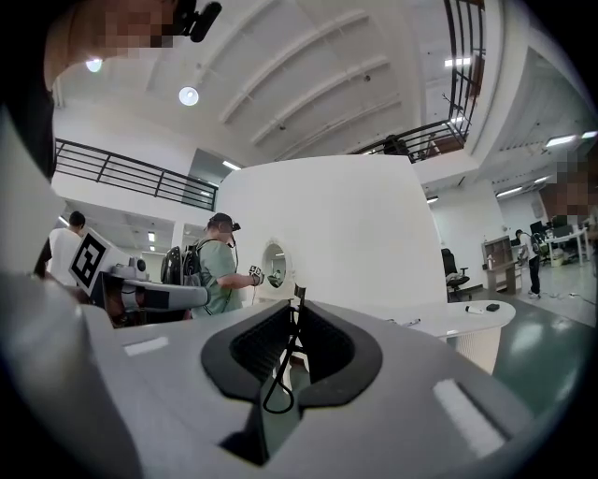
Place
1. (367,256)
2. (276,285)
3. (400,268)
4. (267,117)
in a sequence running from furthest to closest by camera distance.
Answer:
(267,117), (276,285), (367,256), (400,268)

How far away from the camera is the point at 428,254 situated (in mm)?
851

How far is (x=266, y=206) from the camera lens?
2.08 meters

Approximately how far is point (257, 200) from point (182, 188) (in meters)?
2.60

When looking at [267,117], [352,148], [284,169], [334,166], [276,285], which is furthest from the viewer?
[352,148]

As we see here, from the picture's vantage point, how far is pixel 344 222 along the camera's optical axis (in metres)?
1.32

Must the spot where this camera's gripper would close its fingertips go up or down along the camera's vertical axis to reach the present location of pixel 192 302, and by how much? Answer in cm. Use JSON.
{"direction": "down", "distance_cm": 2.1}

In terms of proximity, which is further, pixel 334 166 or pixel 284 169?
pixel 284 169

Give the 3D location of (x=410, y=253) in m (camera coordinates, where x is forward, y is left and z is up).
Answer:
(0.937, -0.882, -0.128)

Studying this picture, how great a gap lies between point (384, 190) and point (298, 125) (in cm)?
492.4

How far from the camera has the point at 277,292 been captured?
1658 millimetres

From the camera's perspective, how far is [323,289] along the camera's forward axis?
1.35 metres

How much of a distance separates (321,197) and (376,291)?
3.518 feet

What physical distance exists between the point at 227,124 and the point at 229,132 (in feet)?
0.96

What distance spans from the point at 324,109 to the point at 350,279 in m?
5.36

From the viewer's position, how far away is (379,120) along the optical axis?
12.626 ft

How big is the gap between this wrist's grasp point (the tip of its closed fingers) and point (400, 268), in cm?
120.5

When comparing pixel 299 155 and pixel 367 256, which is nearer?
pixel 367 256

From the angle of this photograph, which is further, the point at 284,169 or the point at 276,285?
the point at 284,169

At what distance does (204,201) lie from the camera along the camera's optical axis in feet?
11.22

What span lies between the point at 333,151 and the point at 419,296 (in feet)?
20.32

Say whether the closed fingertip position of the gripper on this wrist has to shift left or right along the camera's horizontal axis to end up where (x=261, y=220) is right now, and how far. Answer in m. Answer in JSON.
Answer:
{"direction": "left", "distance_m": 0.564}

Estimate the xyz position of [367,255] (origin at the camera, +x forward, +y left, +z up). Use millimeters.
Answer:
(1146, -600, -165)

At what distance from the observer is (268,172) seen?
7.209 ft

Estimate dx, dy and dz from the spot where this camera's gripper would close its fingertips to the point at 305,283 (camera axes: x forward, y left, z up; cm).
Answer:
(137.7, -7.8, -45.7)

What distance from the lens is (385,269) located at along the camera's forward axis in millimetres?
1038

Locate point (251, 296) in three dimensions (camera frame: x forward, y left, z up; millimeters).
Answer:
(1948, 692, -879)
